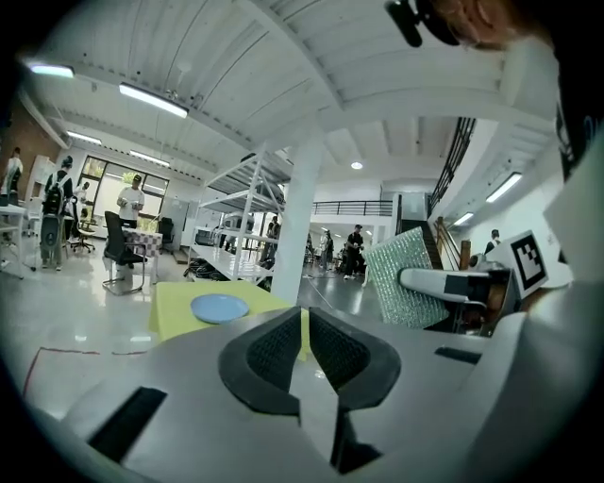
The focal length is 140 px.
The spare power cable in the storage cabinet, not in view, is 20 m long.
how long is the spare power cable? 20 m
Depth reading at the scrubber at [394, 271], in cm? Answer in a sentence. In this image, the depth of the scrubber at [394, 271] is roughly 16 centimetres.
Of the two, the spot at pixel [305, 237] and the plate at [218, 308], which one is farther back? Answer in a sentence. Between the plate at [218, 308] and the spot at pixel [305, 237], the one that lies farther from the camera is the spot at pixel [305, 237].
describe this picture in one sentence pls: A fisheye view past dark gripper jaws shows a large, bright indoor workspace with a small covered table, a textured greenish pad, shelving and several people in the background.
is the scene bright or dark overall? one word Bright
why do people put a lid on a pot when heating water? A lid traps heat and steam, so the water boils faster.
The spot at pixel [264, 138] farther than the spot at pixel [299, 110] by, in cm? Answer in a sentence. The distance from the camera to the spot at pixel [264, 138] minus the distance to the spot at pixel [299, 110] comes out to 69 centimetres.
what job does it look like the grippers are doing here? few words Possibly wiping or cleaning dishware
